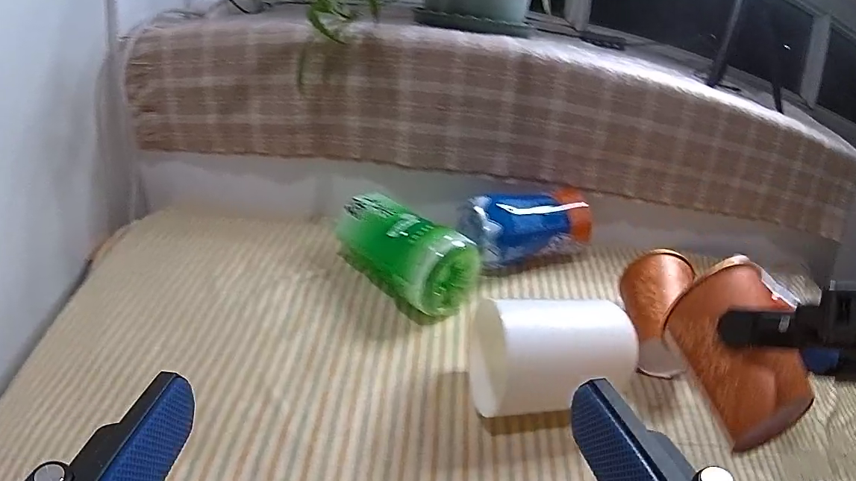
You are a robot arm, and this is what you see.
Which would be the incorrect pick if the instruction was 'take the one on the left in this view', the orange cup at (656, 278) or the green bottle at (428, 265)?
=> the orange cup
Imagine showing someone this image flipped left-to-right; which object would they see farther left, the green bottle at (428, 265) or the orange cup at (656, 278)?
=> the orange cup
